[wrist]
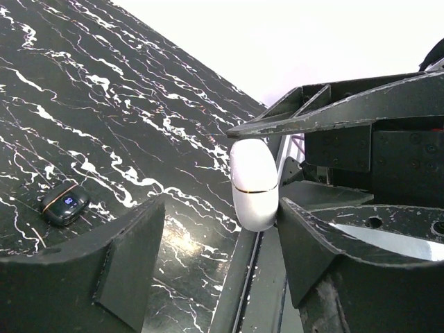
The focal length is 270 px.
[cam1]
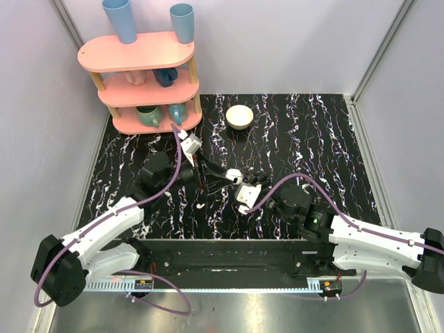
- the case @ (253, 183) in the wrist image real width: 23 millimetres
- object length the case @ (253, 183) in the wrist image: 48 millimetres
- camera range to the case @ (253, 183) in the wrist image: 126 millimetres
